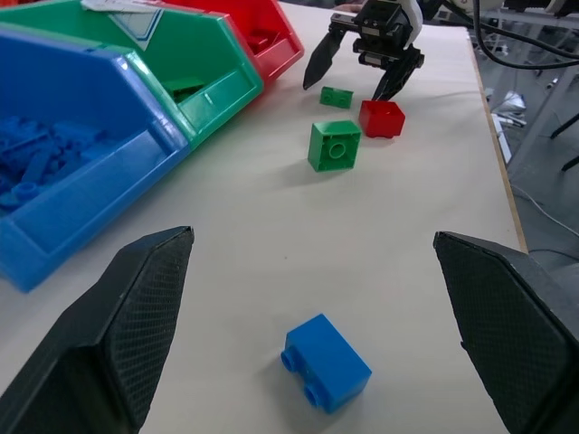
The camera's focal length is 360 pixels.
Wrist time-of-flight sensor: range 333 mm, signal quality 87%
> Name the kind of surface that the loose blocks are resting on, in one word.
Table
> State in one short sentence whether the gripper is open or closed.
The gripper is open.
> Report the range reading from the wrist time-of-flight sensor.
333 mm
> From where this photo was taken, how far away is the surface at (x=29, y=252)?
5.8 in
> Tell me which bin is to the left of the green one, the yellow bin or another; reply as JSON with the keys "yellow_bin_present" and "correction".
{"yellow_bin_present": false, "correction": "The bin to the left of the green one is blue, not yellow."}
